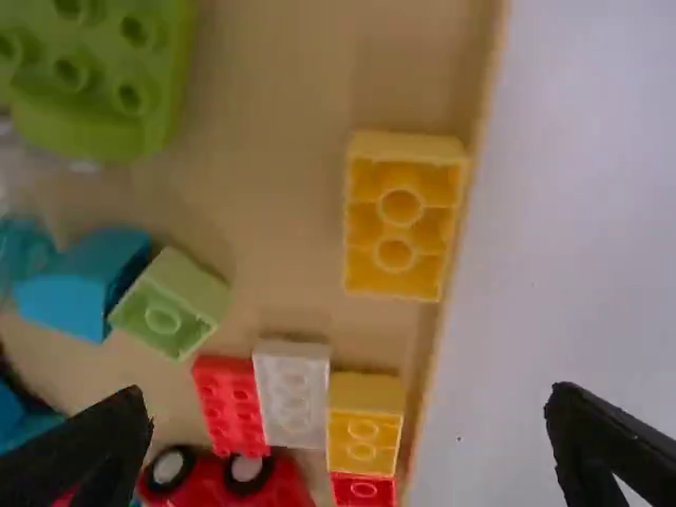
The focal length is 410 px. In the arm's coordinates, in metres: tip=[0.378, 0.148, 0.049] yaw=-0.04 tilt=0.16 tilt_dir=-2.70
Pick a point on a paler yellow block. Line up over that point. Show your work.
Paler yellow block: at (364, 400)
Where the gripper would land: (368, 291)
Error right in the picture ≈ -0.001 m
Error up in the picture ≈ -0.062 m
Picture right, in the arm's axes = (cos(yaw), sin(yaw)) = (cos(-0.04), sin(-0.04)) = (0.999, -0.040)
Picture up, in the arm's axes = (-sin(yaw), cos(yaw)) = (0.040, 0.999)
Move = error right · picture right + error up · picture up = -0.001 · (0.999, -0.040) + (-0.062) · (0.040, 0.999) = (-0.003, -0.062) m
Goal = tip + move = (0.378, 0.148) + (-0.003, -0.062) = (0.375, 0.086) m
Distance to move = √((-0.003)² + (-0.062)²) = 0.062 m
Lined up already (within 0.02 m)? 0.062 ≥ 0.02, so no
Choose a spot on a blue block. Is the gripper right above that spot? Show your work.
Blue block: at (69, 298)
Where the gripper would land: (368, 291)
Error right in the picture ≈ -0.102 m
Error up in the picture ≈ -0.005 m
Picture right, in the arm's axes = (cos(yaw), sin(yaw)) = (cos(-0.04), sin(-0.04)) = (0.999, -0.040)
Picture up, in the arm's axes = (-sin(yaw), cos(yaw)) = (0.040, 0.999)
Move = error right · picture right + error up · picture up = -0.102 · (0.999, -0.040) + (-0.005) · (0.040, 0.999) = (-0.102, -0.001) m
Goal = tip + move = (0.378, 0.148) + (-0.102, -0.001) = (0.276, 0.147) m
Distance to move = √((-0.102)² + (-0.001)²) = 0.102 m
Lined up (within 0.02 m)? 0.102 ≥ 0.02, so no
